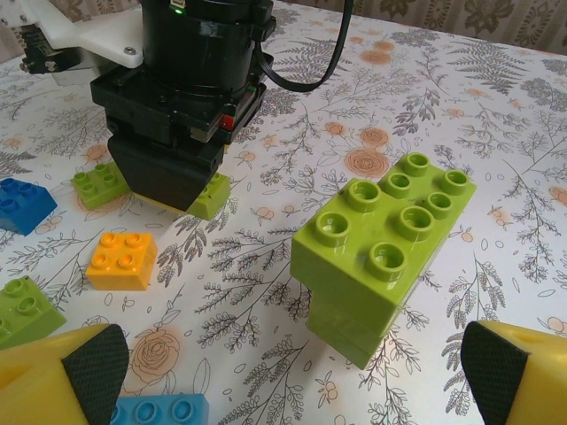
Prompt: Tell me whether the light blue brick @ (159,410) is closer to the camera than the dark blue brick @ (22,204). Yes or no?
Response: yes

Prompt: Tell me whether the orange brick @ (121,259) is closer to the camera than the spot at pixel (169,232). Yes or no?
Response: yes

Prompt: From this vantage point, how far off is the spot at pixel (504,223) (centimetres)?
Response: 26.2 cm

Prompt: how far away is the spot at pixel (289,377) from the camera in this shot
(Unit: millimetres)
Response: 184 mm

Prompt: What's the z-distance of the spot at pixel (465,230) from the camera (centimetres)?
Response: 25.6 cm

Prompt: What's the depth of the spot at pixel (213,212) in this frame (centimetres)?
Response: 25.5 cm

